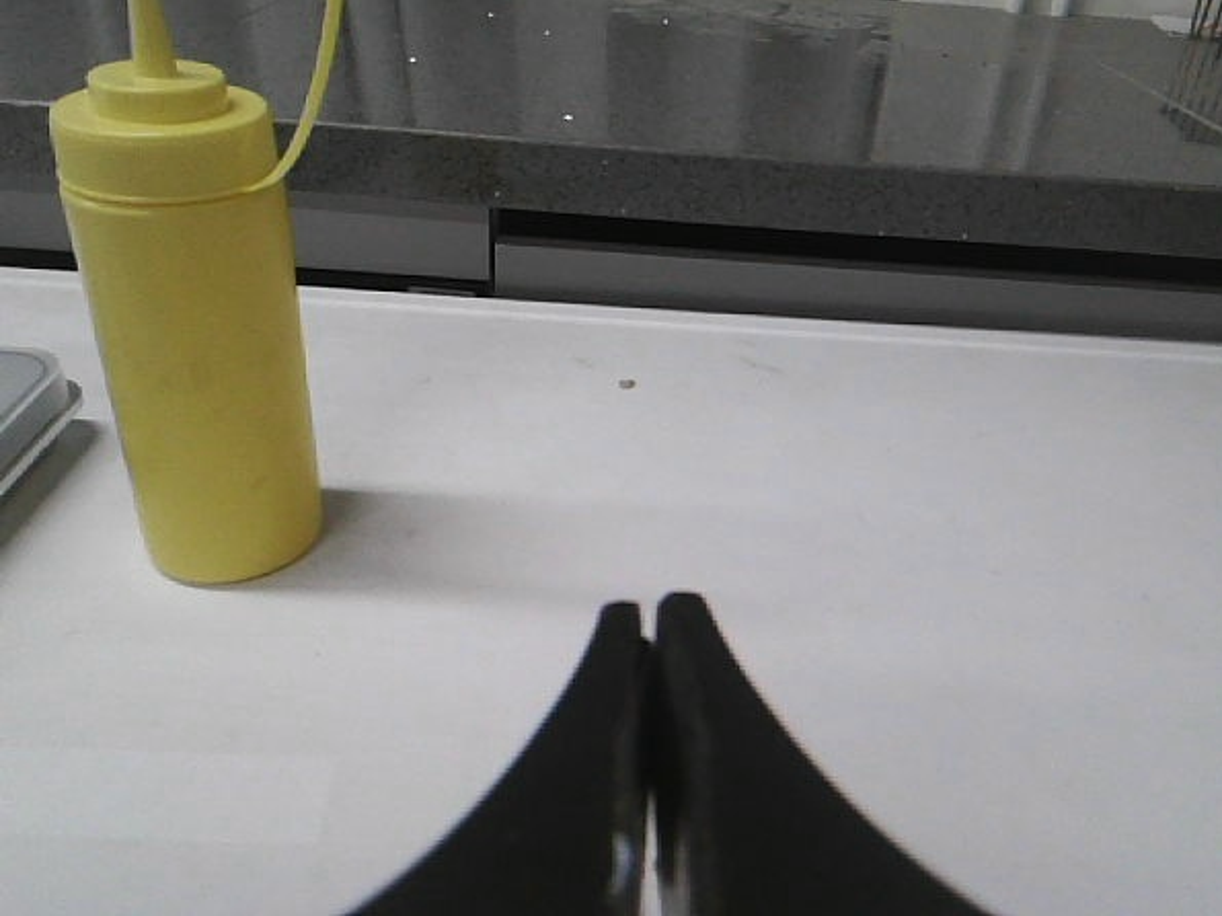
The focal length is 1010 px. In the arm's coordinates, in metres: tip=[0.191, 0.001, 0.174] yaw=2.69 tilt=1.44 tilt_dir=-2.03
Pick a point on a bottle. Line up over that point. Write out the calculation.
Bottle: at (196, 323)
Spot straight below the gripper: below the image
Gap right in the image ≈ -0.143 m
Gap up in the image ≈ 0.198 m
Image right, in the arm's axes = (cos(yaw), sin(yaw)) = (cos(2.69), sin(2.69)) = (-0.900, 0.436)
Image up, in the arm's axes = (-sin(yaw), cos(yaw)) = (-0.436, -0.900)
Move = gap right * image right + gap up * image up = -0.143 * (-0.900, 0.436) + 0.198 * (-0.436, -0.900) = (0.042, -0.241) m
Target = tip + move = (0.191, 0.001) + (0.042, -0.241) = (0.233, -0.240) m
Length of the move = sqrt(0.042^2 + (-0.241)^2) = 0.245 m
Already lined up (within 0.02 m)? 0.245 >= 0.02, so no
